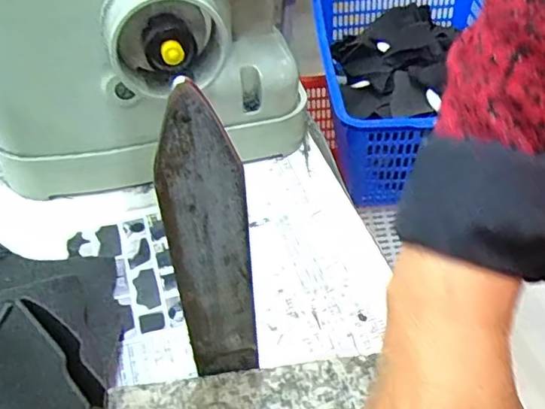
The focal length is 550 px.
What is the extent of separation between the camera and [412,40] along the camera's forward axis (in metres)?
1.144

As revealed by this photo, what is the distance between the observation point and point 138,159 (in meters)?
0.497

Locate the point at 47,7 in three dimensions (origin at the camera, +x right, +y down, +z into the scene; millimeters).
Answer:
(-159, -139, 391)

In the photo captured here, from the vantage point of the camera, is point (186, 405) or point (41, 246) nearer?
point (186, 405)

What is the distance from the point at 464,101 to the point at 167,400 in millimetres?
245

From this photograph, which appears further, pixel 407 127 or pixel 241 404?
pixel 407 127

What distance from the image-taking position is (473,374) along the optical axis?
0.226 meters

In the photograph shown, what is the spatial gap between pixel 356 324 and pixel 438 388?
0.196 metres

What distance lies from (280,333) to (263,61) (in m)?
0.248

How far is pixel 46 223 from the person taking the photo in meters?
0.491

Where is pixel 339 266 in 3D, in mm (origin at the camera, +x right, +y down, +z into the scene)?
(55, 51, 459)

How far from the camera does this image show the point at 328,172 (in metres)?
0.549

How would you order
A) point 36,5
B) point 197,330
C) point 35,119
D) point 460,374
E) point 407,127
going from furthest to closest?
point 407,127
point 35,119
point 36,5
point 197,330
point 460,374

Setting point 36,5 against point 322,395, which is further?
point 36,5

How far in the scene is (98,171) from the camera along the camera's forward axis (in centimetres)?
49.8

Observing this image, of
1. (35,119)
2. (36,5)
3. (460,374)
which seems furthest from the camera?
(35,119)

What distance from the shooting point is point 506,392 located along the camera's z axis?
0.745 feet

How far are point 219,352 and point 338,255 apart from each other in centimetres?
15.6

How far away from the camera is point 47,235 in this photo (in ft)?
1.564

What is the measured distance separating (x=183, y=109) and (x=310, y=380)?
212mm

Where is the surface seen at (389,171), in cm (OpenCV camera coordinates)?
(21.5, -6.1, 101.6)

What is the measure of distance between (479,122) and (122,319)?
0.285m

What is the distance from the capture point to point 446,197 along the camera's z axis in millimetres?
242
